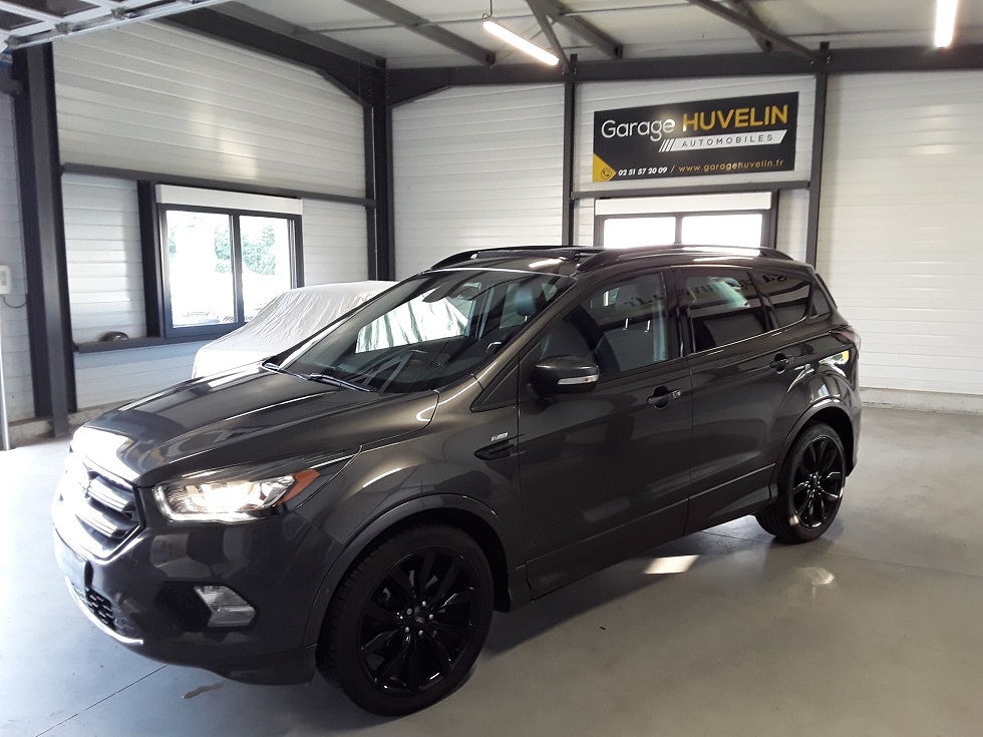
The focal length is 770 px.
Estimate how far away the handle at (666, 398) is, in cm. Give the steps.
Endpoints: (651, 406), (677, 388)
Physical size ≈ 14.1 cm
Size in the image = sqrt((677 - 651)^2 + (406 - 388)^2) = 32 px
Depth = focal length * physical size / size in the image = 770 * 14.1 / 32 = 339.3 cm
